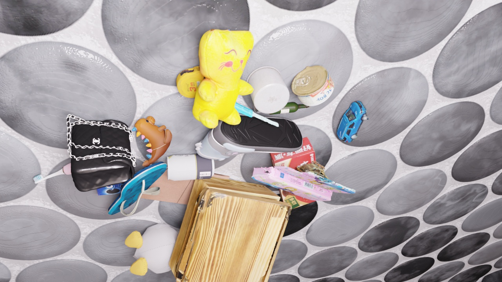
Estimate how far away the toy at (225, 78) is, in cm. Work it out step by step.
Edge pixels: (223, 30), (213, 128)
Physical size ≈ 19.7 cm
Apparent size = √((223 - 213)² + (128 - 30)²) = 99 px
Focal length ≈ 360 px
Distance from the camera = focal length · physical size / apparent size = 360 · 19.7 / 99 = 71.6 cm
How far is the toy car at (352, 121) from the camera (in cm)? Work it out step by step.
Edge pixels: (362, 103), (340, 140)
Physical size ≈ 11.0 cm
Apparent size = √((362 - 340)² + (140 - 103)²) = 43 px
Distance from the camera = focal length · physical size / apparent size = 360 · 11.0 / 43 = 92.1 cm
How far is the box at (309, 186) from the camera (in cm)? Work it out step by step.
Edge pixels: (251, 176), (354, 192)
Physical size ≈ 26.5 cm
Apparent size = √((354 - 251)² + (192 - 176)²) = 104 px
Distance from the camera = focal length · physical size / apparent size = 360 · 26.5 / 104 = 91.7 cm
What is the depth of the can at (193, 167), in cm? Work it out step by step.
Edge pixels: (167, 168), (214, 166)
Physical size ≈ 11.9 cm
Apparent size = √((214 - 167)² + (168 - 166)²) = 47 px
Distance from the camera = focal length · physical size / apparent size = 360 · 11.9 / 47 = 91.1 cm
